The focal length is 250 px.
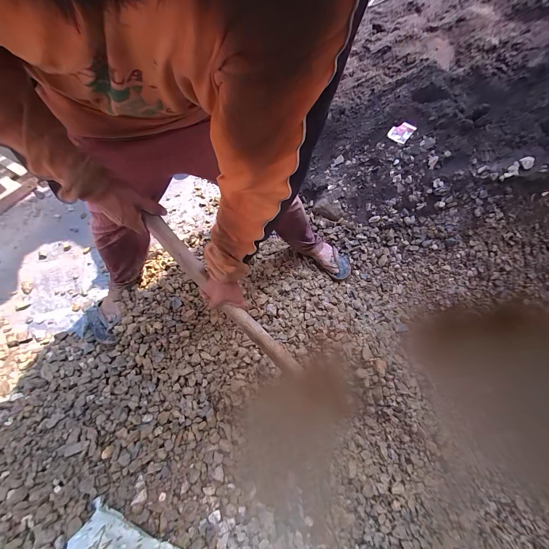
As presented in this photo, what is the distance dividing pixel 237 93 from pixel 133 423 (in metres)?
0.878

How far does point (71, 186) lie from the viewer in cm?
37.8

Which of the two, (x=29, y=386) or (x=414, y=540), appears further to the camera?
(x=29, y=386)

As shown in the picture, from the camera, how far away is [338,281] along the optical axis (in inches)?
40.70

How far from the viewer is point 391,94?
3.927ft

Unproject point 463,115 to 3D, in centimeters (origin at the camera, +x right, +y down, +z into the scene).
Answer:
(80.6, -67.6, 106.8)

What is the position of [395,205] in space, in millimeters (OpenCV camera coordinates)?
(538, -306, 1112)

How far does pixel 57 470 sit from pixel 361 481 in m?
0.801

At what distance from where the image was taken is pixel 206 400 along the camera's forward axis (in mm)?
780

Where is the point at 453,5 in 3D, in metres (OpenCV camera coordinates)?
(0.932, -1.397, 1.305)

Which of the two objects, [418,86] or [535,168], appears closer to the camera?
[535,168]

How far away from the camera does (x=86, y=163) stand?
382 mm

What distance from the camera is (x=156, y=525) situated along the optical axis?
0.559 metres

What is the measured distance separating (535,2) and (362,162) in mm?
953

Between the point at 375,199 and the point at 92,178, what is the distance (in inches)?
41.54

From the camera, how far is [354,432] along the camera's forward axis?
795 millimetres

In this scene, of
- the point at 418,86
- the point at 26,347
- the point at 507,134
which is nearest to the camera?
the point at 26,347

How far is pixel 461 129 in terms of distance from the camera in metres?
1.054

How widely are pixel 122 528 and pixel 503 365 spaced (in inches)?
47.26

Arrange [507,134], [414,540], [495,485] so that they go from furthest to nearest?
1. [507,134]
2. [495,485]
3. [414,540]

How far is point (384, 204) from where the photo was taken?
3.672 feet

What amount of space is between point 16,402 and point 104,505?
0.448 m

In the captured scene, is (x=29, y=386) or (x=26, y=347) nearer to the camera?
(x=29, y=386)
